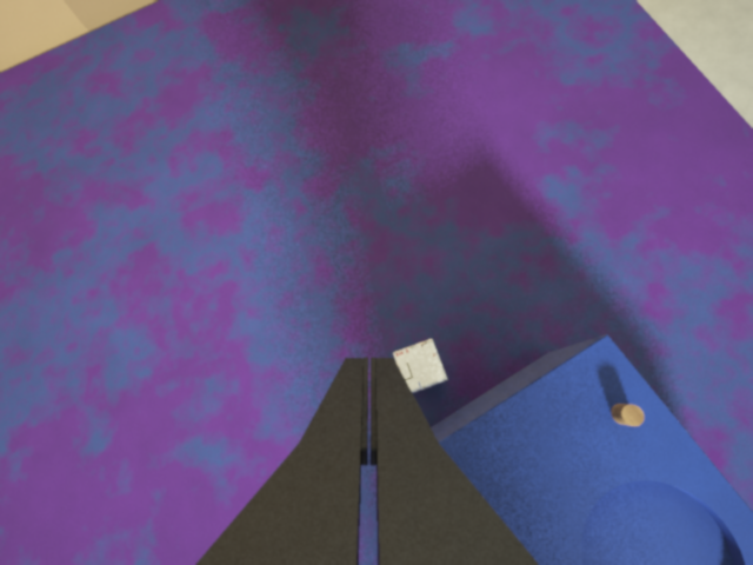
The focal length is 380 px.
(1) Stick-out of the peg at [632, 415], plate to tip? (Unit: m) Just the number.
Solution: 0.008
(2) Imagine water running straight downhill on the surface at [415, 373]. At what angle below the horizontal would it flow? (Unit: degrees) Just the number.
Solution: 0
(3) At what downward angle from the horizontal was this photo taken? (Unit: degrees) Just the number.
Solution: 72
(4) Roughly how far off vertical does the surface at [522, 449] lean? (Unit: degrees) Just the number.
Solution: 90
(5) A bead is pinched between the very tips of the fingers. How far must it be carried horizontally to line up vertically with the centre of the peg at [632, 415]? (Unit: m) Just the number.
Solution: 0.090
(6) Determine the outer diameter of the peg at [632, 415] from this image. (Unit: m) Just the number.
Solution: 0.007
